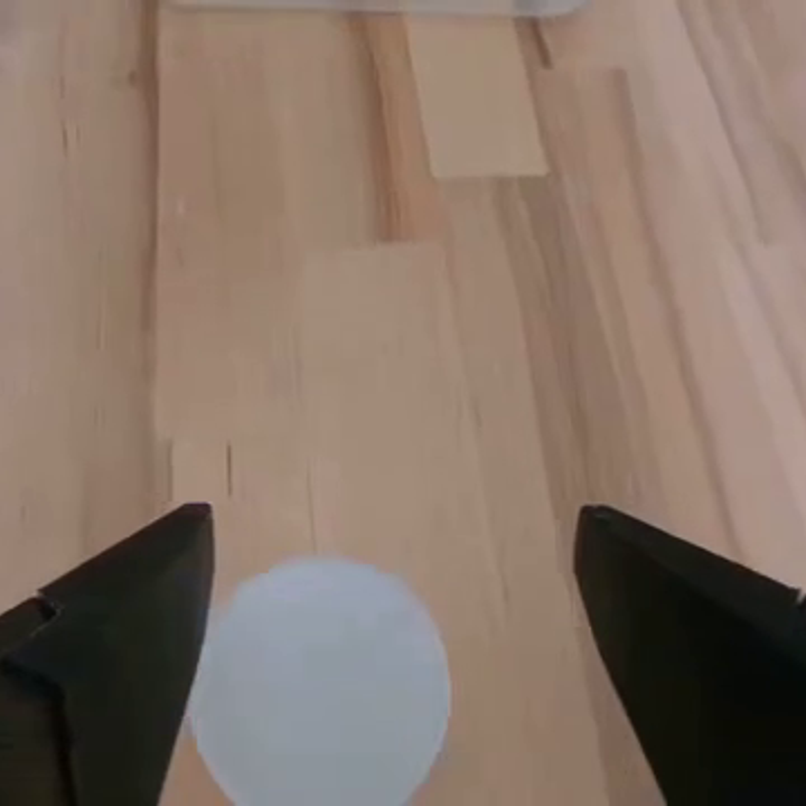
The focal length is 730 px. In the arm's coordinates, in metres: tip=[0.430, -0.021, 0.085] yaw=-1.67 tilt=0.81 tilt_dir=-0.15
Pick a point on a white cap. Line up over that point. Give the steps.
White cap: pixel (321, 677)
Spot straight below the gripper: (387, 570)
Offset right in the image ≈ -0.011 m
Offset up in the image ≈ -0.018 m
Image right, in the arm's axes = (cos(yaw), sin(yaw)) = (cos(-1.67), sin(-1.67)) = (-0.099, -0.995)
Image up, in the arm's axes = (-sin(yaw), cos(yaw)) = (0.995, -0.099)
Move = offset right · image right + offset up · image up = -0.011 · (-0.099, -0.995) + (-0.018) · (0.995, -0.099) = (-0.017, 0.013) m
Target = tip + move = (0.430, -0.021) + (-0.017, 0.013) = (0.413, -0.008) m
Distance to move = √((-0.017)² + 0.013²) = 0.021 m
Lined up before the move (within 0.02 m)? 0.021 ≥ 0.02, so no
